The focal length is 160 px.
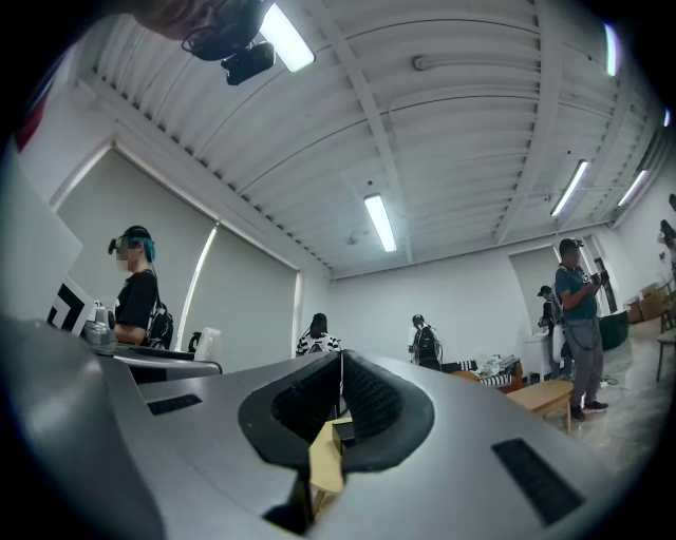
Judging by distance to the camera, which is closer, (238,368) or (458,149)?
(458,149)

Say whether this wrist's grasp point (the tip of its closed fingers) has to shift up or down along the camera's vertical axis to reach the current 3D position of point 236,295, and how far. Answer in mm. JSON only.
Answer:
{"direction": "down", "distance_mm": 341}

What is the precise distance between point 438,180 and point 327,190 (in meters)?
1.597

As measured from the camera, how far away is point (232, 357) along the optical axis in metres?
1.936

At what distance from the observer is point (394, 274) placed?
372.8 centimetres

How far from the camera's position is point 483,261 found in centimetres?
290.3

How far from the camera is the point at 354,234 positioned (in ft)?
8.216

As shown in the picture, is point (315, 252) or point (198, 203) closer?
point (198, 203)

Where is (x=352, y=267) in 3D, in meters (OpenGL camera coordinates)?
(0.297, 0.078, -4.158)

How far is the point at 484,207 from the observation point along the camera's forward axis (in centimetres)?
217.1

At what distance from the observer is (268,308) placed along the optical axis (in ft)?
8.834

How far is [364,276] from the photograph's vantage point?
4.053 meters

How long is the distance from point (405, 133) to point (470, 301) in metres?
3.244

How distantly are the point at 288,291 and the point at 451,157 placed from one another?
3.526m

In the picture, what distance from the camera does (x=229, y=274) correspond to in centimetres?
214.8

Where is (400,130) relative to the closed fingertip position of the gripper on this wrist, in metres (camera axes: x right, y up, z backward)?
(0.662, 1.589, -1.248)

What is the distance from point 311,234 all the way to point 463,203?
2.794 meters

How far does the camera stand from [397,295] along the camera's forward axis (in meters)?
3.502

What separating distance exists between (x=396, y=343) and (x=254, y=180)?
387.6 centimetres

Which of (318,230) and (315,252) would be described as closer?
(318,230)

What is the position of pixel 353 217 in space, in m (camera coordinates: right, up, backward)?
(0.210, 0.893, -2.628)

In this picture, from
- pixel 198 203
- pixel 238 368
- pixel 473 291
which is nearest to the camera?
pixel 198 203

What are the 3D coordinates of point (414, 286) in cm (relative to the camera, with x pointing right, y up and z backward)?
(166.5, -36.3, -341.8)

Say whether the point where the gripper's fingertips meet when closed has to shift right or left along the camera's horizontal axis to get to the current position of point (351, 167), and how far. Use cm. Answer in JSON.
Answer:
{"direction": "right", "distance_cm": 13.6}

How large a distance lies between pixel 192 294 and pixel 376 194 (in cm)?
262.4

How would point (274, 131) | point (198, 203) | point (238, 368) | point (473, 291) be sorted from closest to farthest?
point (274, 131), point (198, 203), point (238, 368), point (473, 291)

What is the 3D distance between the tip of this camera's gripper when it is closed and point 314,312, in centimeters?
356.9
